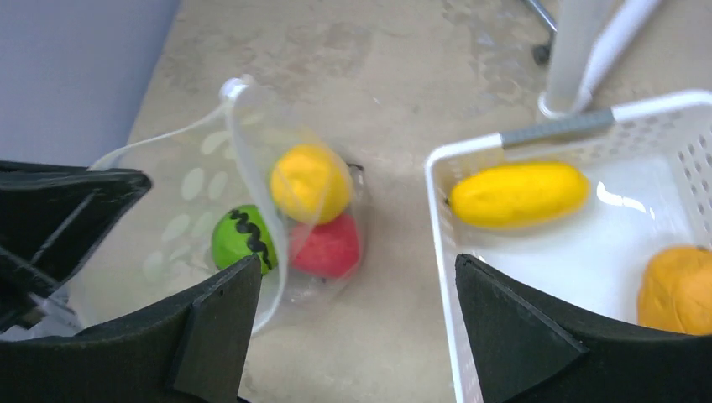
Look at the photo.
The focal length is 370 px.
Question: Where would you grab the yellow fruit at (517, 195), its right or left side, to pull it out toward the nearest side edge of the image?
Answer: right

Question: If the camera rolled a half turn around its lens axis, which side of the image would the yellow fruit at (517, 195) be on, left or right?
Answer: left

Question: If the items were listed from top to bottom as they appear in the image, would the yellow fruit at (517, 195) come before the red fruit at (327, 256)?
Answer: yes

